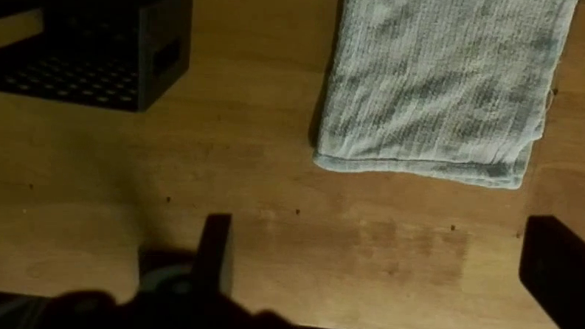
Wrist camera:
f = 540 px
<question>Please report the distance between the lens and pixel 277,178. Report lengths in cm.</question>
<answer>56.2 cm</answer>
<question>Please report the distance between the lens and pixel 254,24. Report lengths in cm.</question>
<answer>49.4 cm</answer>
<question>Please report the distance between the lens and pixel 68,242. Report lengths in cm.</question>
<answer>62.4 cm</answer>
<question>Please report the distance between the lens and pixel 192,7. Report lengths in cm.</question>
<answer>49.0 cm</answer>
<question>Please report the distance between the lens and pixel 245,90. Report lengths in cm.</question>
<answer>52.3 cm</answer>
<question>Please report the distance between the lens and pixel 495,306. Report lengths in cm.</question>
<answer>60.6 cm</answer>
